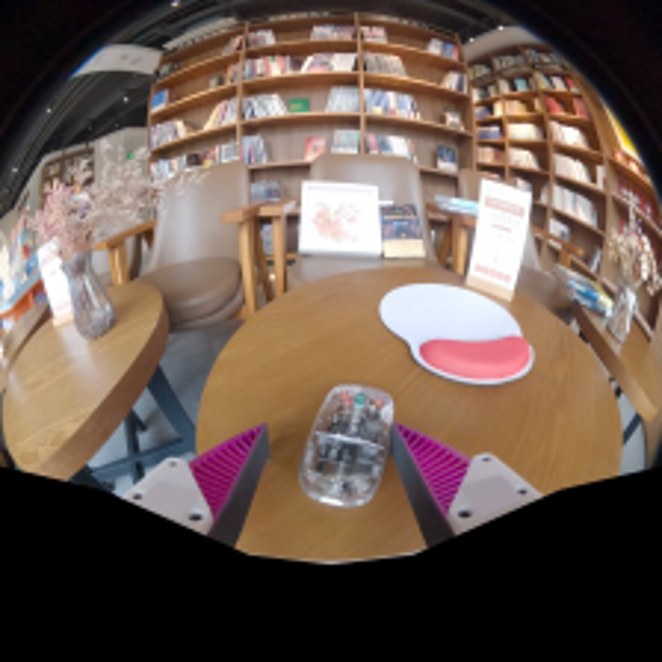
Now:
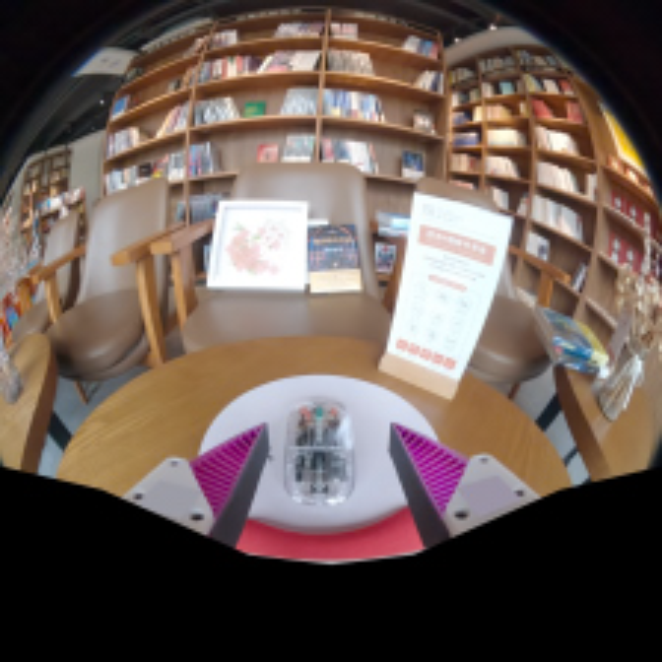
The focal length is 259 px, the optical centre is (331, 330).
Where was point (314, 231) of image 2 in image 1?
[384, 210]
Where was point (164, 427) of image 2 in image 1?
[340, 308]
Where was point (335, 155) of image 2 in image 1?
[379, 148]
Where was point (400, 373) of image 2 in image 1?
[478, 287]
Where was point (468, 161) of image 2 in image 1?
[492, 152]
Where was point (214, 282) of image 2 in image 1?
[304, 247]
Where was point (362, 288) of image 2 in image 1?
[424, 254]
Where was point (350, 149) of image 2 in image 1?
[392, 143]
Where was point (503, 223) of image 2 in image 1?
[527, 196]
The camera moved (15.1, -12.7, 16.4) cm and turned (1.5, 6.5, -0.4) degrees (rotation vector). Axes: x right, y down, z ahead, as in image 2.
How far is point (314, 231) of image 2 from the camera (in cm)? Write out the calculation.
Match in image 1: (384, 210)
Lens distortion: too large to triangulate
Estimated depth: about 76.0 cm
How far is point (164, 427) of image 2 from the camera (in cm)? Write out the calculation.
Match in image 1: (340, 308)
Lens distortion: too large to triangulate
Estimated depth: about 22.2 cm
